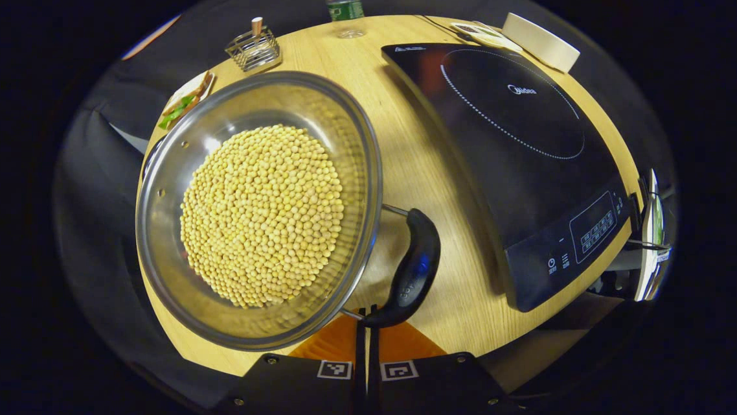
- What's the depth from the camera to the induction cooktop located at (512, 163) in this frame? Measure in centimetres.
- 12 cm.
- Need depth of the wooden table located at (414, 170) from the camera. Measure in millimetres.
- 178 mm.
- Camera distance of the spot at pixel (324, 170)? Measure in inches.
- 7 in.
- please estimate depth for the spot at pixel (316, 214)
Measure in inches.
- 7 in.
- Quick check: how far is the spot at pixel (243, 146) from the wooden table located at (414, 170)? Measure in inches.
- 7 in.
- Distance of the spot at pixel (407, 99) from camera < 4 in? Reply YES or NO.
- NO.
